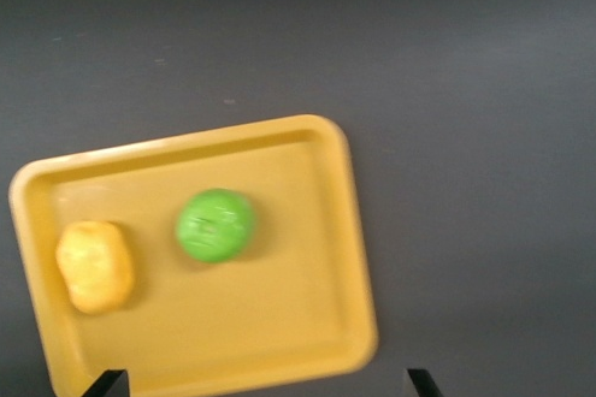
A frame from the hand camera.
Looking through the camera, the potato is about 0.432 meters away.
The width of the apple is 0.072 meters.
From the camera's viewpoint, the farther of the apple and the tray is the tray.
